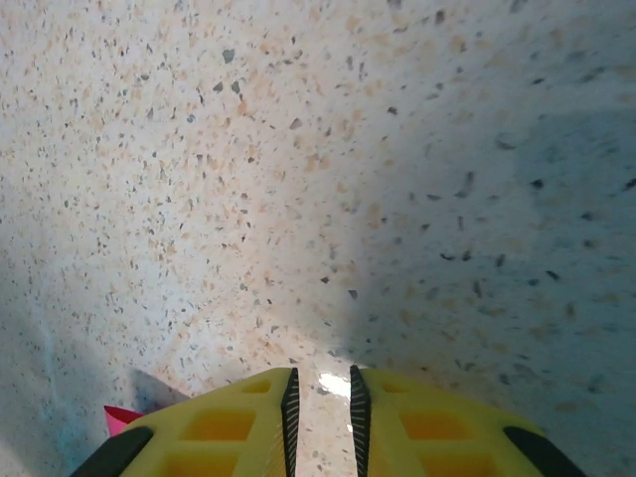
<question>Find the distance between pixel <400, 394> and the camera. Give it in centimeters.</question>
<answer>It's 7.4 centimeters away.</answer>
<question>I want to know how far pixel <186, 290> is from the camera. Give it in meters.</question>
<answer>0.132 meters or so.</answer>
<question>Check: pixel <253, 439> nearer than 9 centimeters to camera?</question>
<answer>yes</answer>
